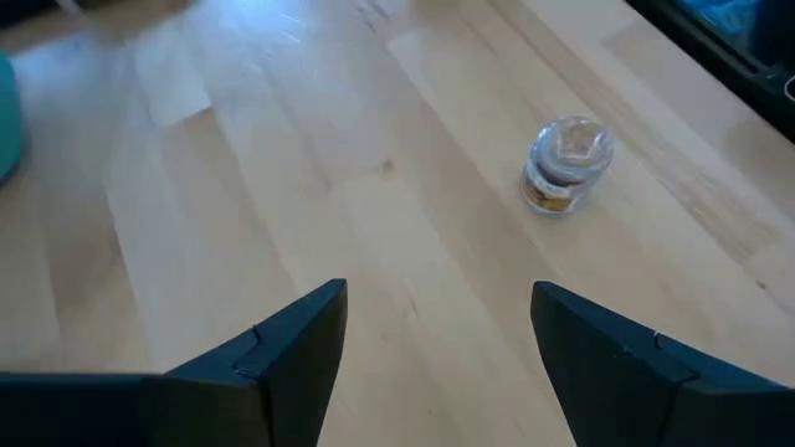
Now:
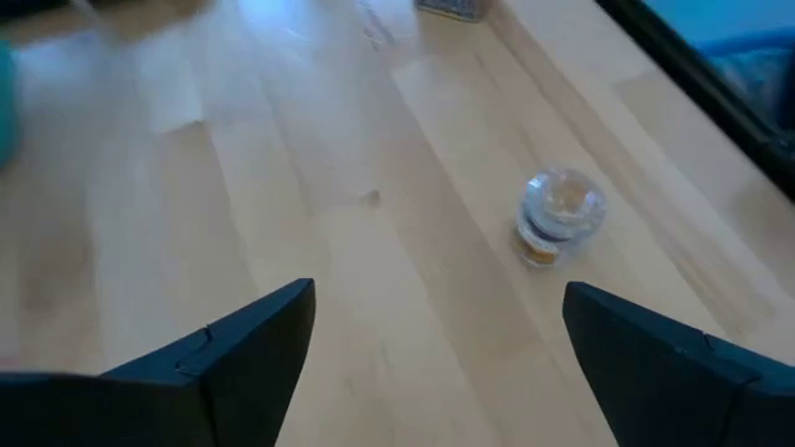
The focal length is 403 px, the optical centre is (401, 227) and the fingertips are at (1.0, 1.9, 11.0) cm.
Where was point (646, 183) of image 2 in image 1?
[643, 127]
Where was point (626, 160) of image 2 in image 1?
[623, 107]
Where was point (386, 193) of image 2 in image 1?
[399, 161]
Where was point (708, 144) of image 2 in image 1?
[697, 86]
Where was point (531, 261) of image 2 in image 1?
[543, 209]
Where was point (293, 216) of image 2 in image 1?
[309, 191]
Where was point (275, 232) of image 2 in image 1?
[293, 208]
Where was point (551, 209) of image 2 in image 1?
[561, 153]
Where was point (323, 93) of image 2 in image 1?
[324, 72]
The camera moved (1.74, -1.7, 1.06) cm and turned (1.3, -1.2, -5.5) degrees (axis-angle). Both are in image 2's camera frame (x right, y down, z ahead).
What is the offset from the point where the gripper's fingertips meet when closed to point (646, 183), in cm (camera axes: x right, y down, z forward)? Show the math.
In image 1: (643, 127)
Lens distortion: small
Without the rotation = (643, 127) rotated by (-1.3, 1.2, 5.5) degrees = (662, 160)
Parallax in y = 160 − 183 = -23 px
Pixels from centre = 160 − 227 = -67 px
Depth = (focal length × move down − pixels from centre × move ahead) ÷ parallax = (403 × (-1.7) − (-67) × 1.06) ÷ (-23) = (-685.1 − (-71.02)) ÷ (-23) = -614.08 ÷ (-23) = 26.7 cm
Right of the camera ≈ 16.4 cm
Down from the camera ≈ -3.0 cm
From the fingertips = (right, down, depth) − fingertips = (16.4, -3.0, 26.7) − (1.0, 1.9, 11.0) = (15.4, -4.9, 15.7) cm
Between the fingers? no
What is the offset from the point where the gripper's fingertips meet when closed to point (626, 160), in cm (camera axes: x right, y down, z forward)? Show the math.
In image 1: (623, 107)
Lens distortion: small
Without the rotation = (623, 107) rotated by (-1.3, 1.2, 5.5) degrees = (643, 138)
Parallax in y = 138 − 160 = -22 px
Pixels from centre = 138 − 227 = -89 px
Depth = (focal length × move down − pixels from centre × move ahead) ÷ parallax = (403 × (-1.7) − (-89) × 1.06) ÷ (-22) = (-685.1 − (-94.34)) ÷ (-22) = -590.76 ÷ (-22) = 26.9 cm
Right of the camera ≈ 15.2 cm
Down from the camera ≈ -4.5 cm
From the fingertips = (right, down, depth) − fingertips = (15.2, -4.5, 26.9) − (1.0, 1.9, 11.0) = (14.2, -6.4, 15.9) cm
Between the fingers? no
